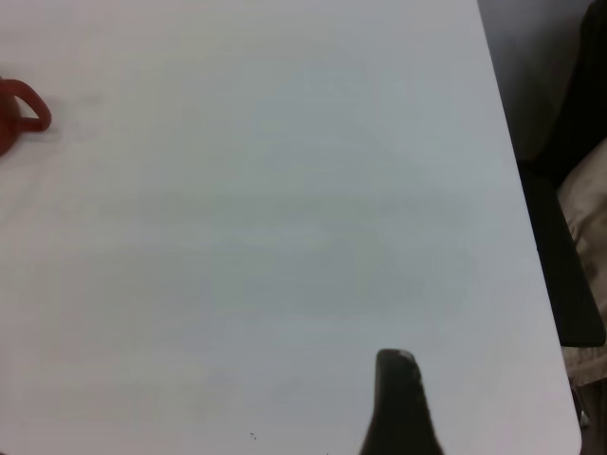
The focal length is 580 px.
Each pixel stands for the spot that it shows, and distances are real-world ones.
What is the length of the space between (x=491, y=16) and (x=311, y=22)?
0.41 metres

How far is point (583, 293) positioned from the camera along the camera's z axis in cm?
75.4

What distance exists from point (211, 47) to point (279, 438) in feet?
1.37

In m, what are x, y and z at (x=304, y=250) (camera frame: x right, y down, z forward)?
(0.006, 0.017, 0.518)

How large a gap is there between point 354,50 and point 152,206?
284 millimetres

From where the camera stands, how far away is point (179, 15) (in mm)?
657

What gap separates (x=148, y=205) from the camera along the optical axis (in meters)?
0.54

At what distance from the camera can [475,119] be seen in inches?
23.49

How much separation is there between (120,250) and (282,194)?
15.5 centimetres

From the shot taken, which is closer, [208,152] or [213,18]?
[208,152]

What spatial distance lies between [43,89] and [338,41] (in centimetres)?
31.7

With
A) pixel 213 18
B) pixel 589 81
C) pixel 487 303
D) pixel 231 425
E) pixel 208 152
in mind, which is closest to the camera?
pixel 231 425

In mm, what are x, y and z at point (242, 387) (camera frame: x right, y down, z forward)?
(-44, 123, 458)

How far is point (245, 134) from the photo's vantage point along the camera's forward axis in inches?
22.82

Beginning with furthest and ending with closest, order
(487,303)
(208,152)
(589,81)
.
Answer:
(589,81)
(208,152)
(487,303)

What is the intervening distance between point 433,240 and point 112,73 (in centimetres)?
37.5

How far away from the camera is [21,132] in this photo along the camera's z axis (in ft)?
1.87

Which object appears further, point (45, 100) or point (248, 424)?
point (45, 100)

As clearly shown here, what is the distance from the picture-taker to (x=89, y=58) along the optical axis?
622 millimetres

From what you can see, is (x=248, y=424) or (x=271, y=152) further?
(x=271, y=152)

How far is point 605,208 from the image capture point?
2.661 ft

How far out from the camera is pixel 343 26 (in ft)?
2.16

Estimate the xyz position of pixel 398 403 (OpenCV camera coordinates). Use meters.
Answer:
(0.018, 0.030, 0.101)
